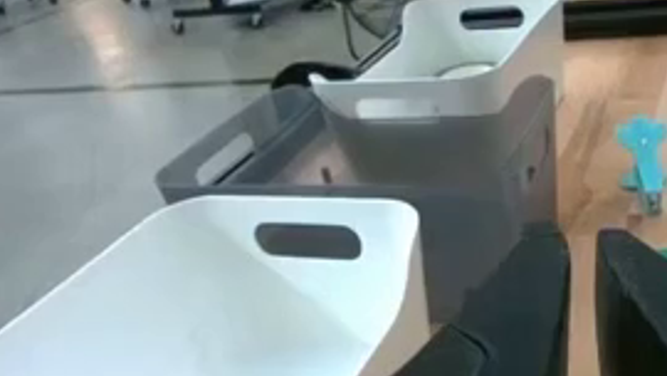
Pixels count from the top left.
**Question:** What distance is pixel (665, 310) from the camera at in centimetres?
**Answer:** 7.5 cm.

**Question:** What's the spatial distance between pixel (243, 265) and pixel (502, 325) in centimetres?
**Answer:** 39.0 cm.

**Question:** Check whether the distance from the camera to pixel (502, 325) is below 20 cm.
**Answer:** Yes.

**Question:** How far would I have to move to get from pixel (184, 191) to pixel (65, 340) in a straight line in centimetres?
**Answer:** 12.0 cm.

